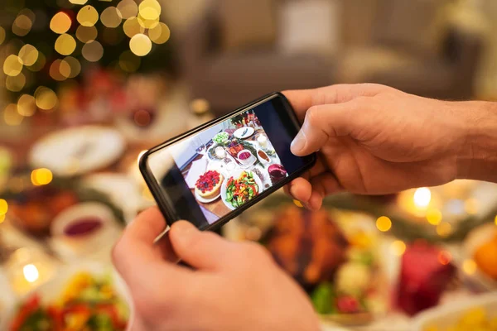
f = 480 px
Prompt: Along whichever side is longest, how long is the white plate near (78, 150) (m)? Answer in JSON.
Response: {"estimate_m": 0.26}

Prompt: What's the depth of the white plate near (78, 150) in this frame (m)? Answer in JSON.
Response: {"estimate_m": 1.28}

